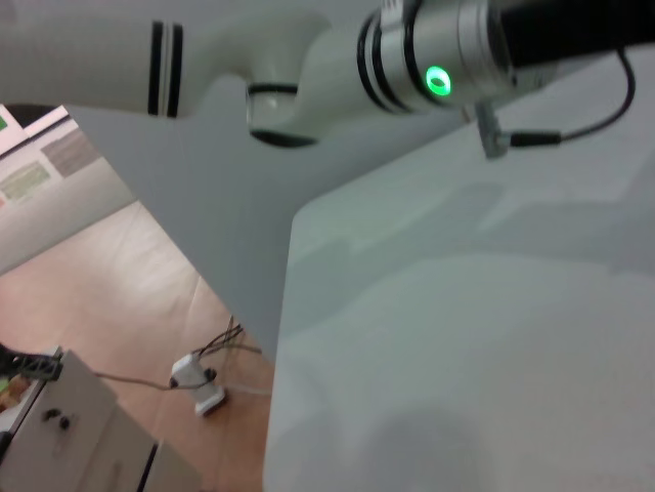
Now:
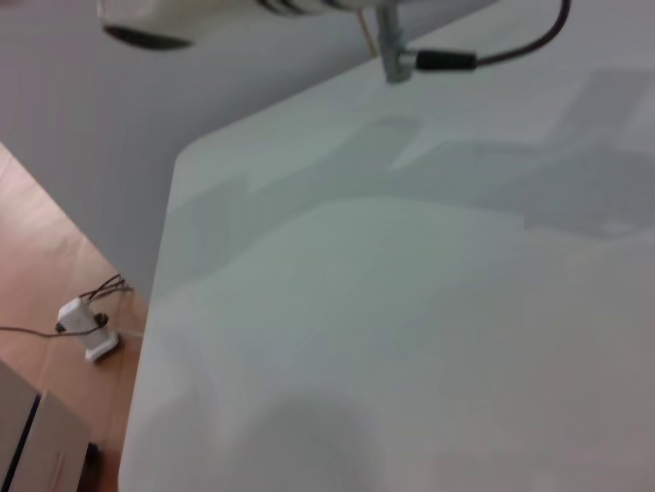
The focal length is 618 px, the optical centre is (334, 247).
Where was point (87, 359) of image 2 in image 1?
[197, 412]
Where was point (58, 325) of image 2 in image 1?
[172, 379]
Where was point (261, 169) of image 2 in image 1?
[367, 229]
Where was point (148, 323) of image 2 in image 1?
[279, 357]
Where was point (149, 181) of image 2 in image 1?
[268, 243]
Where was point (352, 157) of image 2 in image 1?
[446, 217]
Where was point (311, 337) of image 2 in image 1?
[417, 366]
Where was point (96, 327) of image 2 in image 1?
[205, 382]
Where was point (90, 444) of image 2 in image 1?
[201, 490]
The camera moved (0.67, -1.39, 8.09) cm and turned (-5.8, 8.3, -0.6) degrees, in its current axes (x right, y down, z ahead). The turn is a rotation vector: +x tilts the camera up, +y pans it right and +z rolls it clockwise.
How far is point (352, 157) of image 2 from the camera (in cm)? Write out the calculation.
In image 1: (446, 217)
Lens distortion: small
With the camera's turn undone = (446, 217) rotated by (5.8, -8.3, 0.6) degrees = (356, 155)
Shift in x = 356 − 352 = 4 px, too small to triangulate
Depth by eye ≈ 48.6 cm
